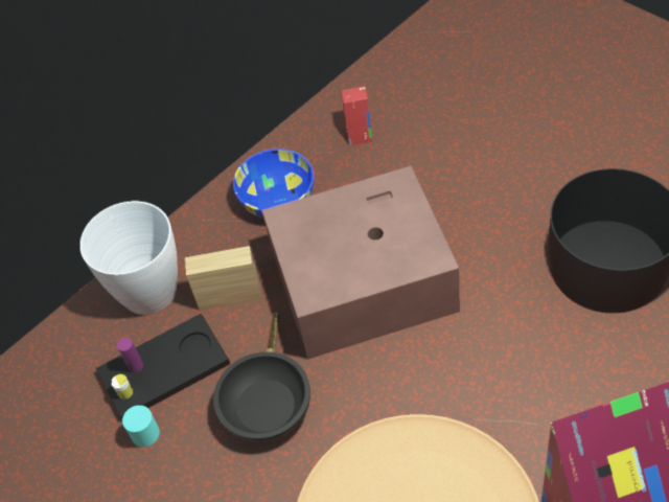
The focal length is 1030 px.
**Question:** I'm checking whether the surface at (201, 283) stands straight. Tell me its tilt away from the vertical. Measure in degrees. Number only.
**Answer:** 0

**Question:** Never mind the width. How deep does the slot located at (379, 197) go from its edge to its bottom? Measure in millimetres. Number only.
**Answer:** 5

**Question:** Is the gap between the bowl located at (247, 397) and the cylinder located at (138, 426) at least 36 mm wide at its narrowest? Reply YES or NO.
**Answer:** YES

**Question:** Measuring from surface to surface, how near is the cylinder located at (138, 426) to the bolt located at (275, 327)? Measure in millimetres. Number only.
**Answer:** 128

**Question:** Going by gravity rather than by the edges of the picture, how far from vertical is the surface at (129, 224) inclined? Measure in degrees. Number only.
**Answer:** 7

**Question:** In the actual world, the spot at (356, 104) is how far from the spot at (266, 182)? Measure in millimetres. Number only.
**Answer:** 140

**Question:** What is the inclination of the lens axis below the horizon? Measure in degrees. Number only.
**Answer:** 53

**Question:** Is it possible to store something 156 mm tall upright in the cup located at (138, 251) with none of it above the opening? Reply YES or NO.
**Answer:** NO

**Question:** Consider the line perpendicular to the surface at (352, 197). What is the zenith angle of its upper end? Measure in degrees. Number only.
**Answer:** 0

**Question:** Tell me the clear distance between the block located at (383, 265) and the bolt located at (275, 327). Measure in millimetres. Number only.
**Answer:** 13

